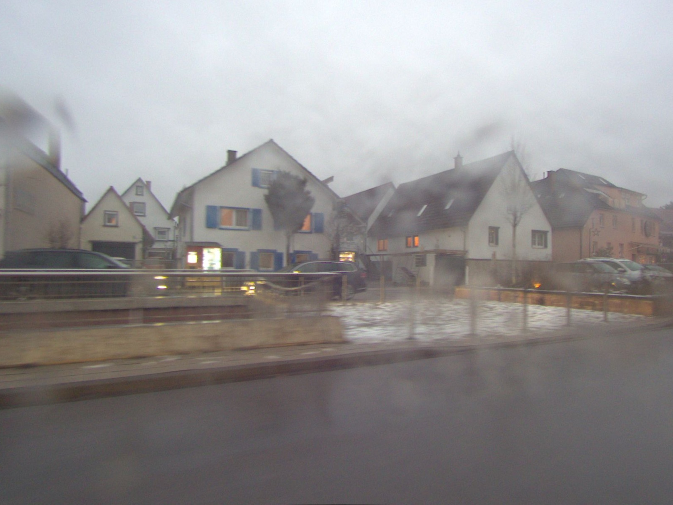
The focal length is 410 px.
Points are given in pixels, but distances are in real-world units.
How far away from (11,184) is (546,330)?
2122 cm

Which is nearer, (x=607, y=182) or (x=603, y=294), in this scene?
(x=603, y=294)

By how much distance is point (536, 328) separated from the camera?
8475 mm

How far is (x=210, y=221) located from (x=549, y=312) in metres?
16.9

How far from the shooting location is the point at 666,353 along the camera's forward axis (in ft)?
21.1

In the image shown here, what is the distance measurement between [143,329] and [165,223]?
139 feet

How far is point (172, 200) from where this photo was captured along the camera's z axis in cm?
2467

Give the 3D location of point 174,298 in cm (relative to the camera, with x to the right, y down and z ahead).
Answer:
(-410, 112, 1055)

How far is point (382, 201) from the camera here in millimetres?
41793

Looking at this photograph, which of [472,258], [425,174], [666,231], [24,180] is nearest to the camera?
[24,180]

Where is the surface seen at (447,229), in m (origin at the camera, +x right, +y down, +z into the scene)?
(8.12, -1.64, 30.15)

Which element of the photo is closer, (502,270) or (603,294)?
(603,294)

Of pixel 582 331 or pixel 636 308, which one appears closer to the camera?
pixel 582 331

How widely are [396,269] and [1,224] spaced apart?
898 inches

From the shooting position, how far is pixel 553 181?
45.0 meters

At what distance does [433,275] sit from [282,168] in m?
11.7

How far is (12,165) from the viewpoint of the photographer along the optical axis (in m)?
18.1

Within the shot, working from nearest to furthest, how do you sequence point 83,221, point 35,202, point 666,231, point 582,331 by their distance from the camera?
1. point 582,331
2. point 35,202
3. point 83,221
4. point 666,231

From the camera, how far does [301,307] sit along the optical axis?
7853 millimetres

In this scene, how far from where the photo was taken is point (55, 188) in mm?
24719

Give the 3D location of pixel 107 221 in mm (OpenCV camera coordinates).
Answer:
(-18152, -2330, 33082)

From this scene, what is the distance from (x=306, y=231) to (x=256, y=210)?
309 centimetres

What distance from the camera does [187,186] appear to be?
21.4 m
